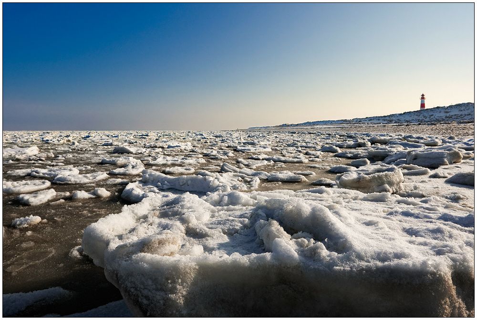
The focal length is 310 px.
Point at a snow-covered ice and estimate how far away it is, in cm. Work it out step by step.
Position in the image: (25, 186)
Opposite edges: (3, 187), (51, 184)
Size in the image = sqrt((51 - 3)^2 + (187 - 184)^2) = 48 px
Physical size: about 70.0 cm
Distance = focal length * physical size / size in the image = 310 * 70.0 / 48 = 452.1 cm
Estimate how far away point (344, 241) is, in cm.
217.2
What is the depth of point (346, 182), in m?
4.171
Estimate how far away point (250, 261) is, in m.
2.057
